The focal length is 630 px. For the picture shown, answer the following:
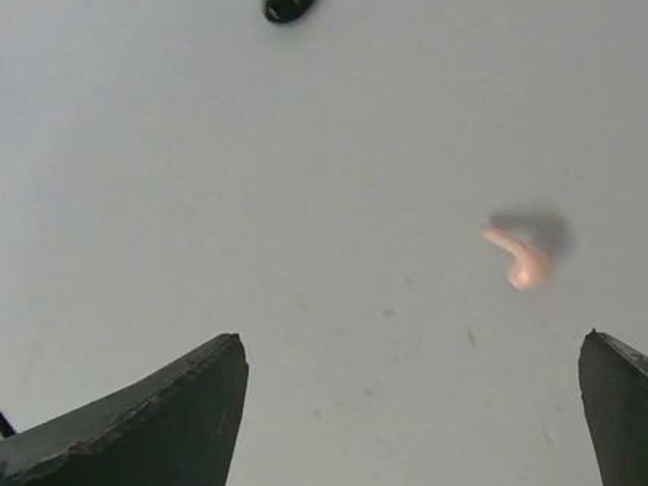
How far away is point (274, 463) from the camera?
0.313m

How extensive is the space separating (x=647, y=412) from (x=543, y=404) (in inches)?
6.72

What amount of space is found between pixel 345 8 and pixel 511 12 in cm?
6.9

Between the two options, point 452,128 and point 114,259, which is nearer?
point 452,128

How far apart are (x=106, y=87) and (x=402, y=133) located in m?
0.147

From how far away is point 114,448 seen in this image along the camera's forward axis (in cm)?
8.7

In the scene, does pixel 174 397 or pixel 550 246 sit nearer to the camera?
pixel 174 397

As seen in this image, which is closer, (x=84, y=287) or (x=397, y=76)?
(x=397, y=76)

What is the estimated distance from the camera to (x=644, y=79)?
0.229 m

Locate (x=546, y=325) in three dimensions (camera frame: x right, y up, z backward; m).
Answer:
(0.094, -0.035, -0.255)

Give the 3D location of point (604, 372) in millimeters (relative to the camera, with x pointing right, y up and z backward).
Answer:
(58, -27, -122)

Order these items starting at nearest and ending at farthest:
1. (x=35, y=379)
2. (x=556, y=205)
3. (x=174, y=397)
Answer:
(x=174, y=397)
(x=556, y=205)
(x=35, y=379)

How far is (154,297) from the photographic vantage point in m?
0.325

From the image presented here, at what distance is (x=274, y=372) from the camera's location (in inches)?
12.04

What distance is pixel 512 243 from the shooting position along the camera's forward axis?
247mm

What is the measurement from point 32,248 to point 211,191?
10.9 centimetres

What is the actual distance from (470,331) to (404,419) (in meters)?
0.053

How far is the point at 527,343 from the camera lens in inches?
10.19

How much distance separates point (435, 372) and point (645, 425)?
178mm

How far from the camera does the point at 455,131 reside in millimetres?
259

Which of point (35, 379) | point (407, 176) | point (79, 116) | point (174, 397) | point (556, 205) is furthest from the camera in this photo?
point (35, 379)

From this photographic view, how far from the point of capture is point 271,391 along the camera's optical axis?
308mm

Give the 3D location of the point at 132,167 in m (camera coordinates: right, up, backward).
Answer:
(-0.090, 0.036, -0.319)
